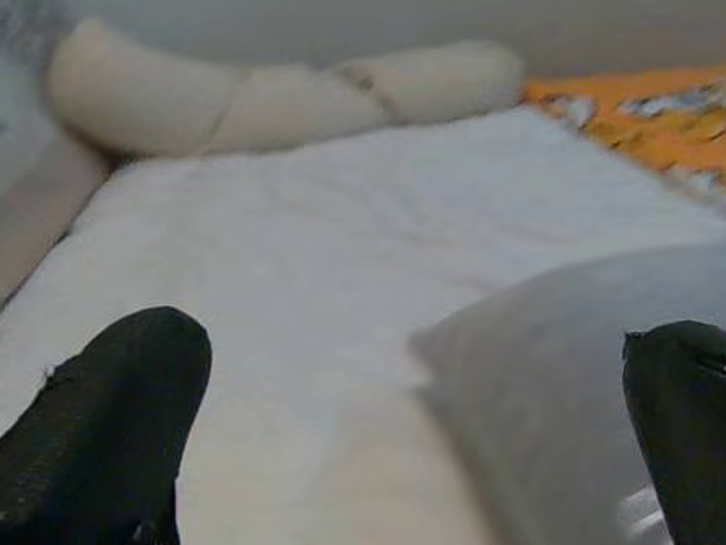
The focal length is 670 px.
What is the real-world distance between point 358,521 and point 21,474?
32.3 centimetres

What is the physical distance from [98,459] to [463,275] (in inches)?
22.17

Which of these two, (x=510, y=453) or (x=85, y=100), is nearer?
(x=510, y=453)

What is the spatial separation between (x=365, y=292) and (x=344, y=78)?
566mm

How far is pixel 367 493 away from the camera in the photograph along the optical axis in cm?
37.9

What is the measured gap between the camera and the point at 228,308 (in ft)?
1.952

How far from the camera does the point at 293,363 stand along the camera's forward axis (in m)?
0.507

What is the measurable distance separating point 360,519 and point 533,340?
0.461 ft

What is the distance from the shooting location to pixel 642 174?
79.2 centimetres

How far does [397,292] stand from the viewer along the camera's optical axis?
59.7cm

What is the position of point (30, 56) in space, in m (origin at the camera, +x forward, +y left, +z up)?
(0.900, 0.442, 0.287)

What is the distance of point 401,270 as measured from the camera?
63.3 centimetres

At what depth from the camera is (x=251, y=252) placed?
2.284 feet

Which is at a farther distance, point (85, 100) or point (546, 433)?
point (85, 100)

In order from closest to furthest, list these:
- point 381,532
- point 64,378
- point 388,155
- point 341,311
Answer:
1. point 64,378
2. point 381,532
3. point 341,311
4. point 388,155

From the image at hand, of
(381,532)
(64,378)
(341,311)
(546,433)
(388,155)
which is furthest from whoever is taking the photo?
(388,155)

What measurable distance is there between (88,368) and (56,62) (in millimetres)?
990

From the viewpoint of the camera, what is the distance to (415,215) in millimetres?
745

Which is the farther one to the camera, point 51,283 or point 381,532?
point 51,283

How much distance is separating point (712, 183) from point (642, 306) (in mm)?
531

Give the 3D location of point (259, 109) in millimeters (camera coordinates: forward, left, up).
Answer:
(992, 151, 236)

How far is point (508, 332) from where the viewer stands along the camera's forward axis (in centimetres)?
33.6

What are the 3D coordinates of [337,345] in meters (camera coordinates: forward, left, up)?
(0.524, 0.019, -0.058)
